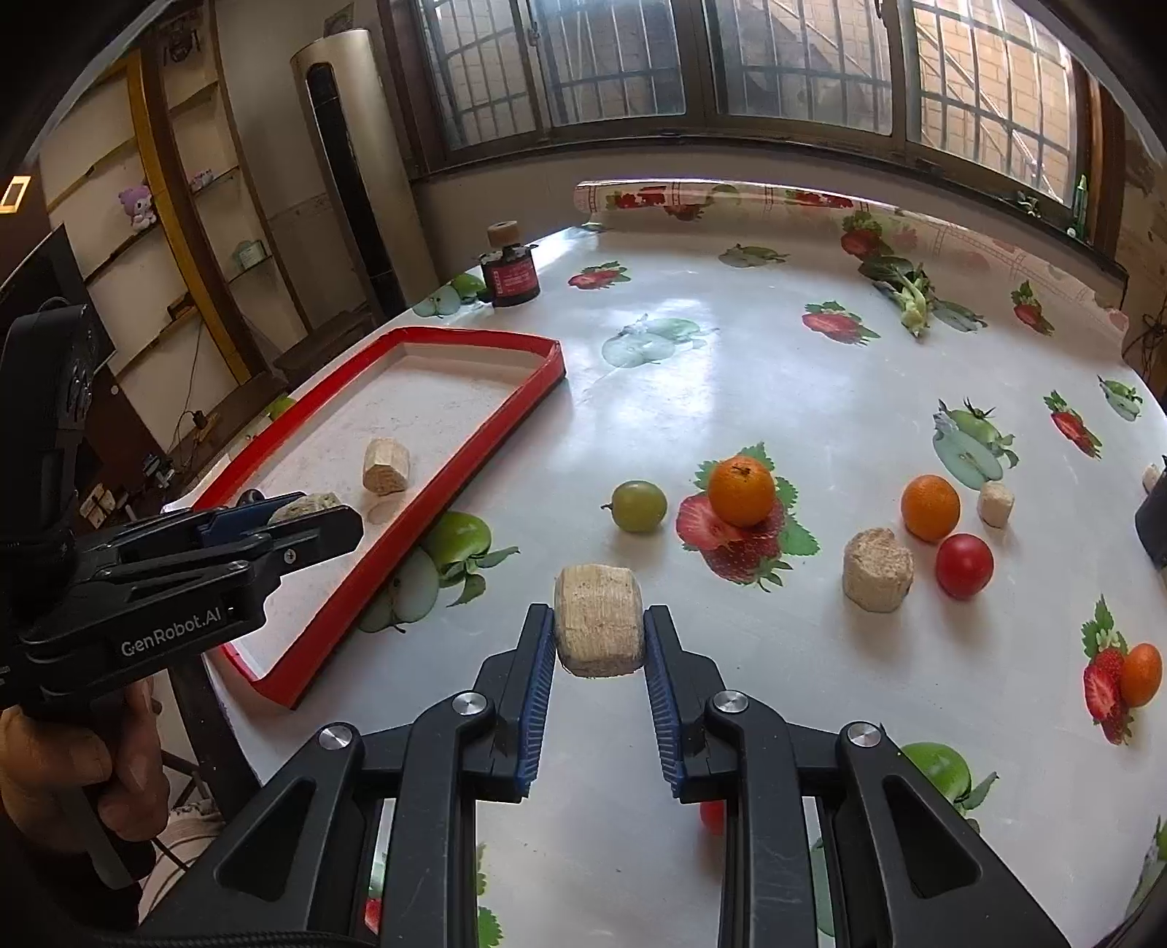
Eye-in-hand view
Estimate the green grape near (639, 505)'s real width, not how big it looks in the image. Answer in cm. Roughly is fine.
3

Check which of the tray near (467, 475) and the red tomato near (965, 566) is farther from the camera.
tray

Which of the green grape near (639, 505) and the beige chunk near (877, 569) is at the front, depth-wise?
beige chunk

